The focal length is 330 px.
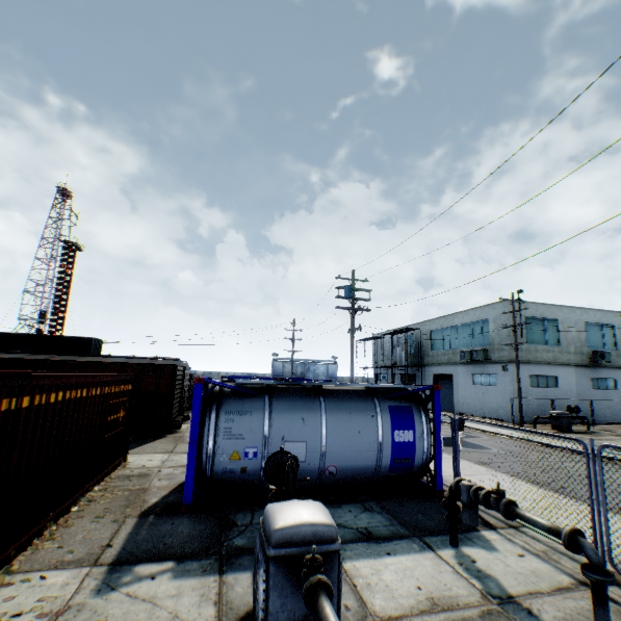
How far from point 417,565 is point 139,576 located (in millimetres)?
4528

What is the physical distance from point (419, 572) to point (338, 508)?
2888 mm

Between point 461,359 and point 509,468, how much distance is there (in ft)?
62.0

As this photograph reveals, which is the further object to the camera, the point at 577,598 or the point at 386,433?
the point at 386,433

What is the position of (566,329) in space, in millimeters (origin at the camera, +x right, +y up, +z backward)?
(22001, -1770, -28275)

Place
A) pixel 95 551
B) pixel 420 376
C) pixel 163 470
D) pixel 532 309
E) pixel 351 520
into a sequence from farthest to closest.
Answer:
pixel 420 376
pixel 532 309
pixel 163 470
pixel 351 520
pixel 95 551

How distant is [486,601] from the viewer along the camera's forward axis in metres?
4.70

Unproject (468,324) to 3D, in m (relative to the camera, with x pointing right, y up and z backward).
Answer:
(15.21, -1.48, -31.73)

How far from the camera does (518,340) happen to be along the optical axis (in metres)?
26.8

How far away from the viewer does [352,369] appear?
20.1m

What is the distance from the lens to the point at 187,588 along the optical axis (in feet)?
15.8

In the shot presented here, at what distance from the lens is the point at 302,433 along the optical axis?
8560mm

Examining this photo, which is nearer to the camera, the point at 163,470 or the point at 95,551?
the point at 95,551

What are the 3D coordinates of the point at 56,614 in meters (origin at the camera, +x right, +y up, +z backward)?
(-3.27, -3.94, -4.22)

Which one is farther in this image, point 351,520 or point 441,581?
point 351,520

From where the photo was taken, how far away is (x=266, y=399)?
8.74 metres

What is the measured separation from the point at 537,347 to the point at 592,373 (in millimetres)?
6213

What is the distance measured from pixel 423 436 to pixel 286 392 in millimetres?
4126

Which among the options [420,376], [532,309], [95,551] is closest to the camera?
[95,551]

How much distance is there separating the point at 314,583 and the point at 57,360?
17507 millimetres

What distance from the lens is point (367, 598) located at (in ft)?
15.4

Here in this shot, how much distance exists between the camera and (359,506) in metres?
8.17

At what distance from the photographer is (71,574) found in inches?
199
